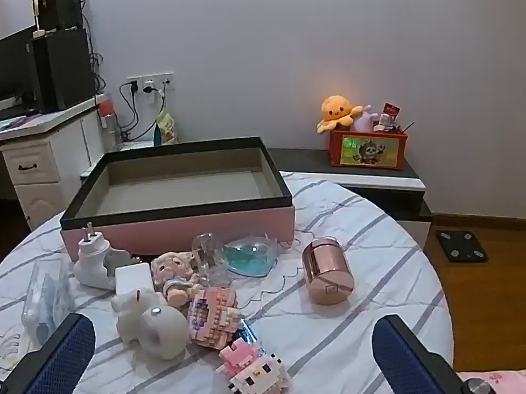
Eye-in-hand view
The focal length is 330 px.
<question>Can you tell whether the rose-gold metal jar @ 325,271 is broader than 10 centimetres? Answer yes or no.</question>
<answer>No.</answer>
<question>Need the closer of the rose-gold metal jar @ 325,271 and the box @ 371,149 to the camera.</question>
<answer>It looks like the rose-gold metal jar is nearer.</answer>
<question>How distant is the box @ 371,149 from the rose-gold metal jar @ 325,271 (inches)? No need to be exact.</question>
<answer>About 46 inches.</answer>
